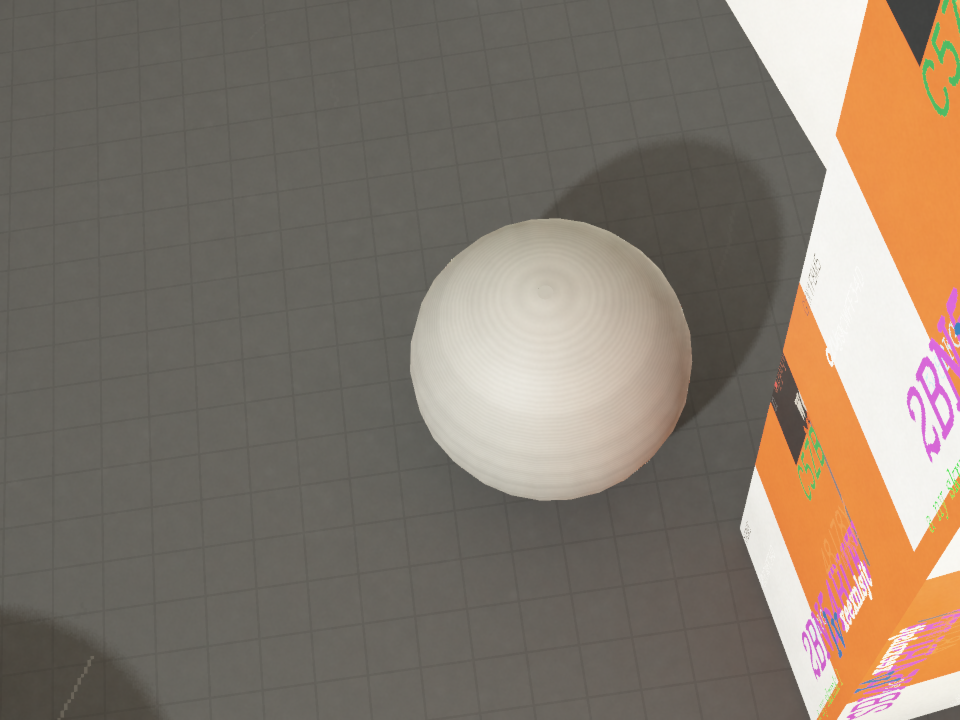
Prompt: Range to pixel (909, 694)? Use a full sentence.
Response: Pixel (909, 694) lies at roughly 10in from the camera.

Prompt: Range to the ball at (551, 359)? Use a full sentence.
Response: The ball at (551, 359) lies at roughly 11in from the camera.

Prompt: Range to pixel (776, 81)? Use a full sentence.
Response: Pixel (776, 81) lies at roughly 14in from the camera.

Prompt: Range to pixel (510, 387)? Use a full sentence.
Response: Pixel (510, 387) lies at roughly 11in from the camera.

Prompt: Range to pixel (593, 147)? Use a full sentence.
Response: Pixel (593, 147) lies at roughly 14in from the camera.

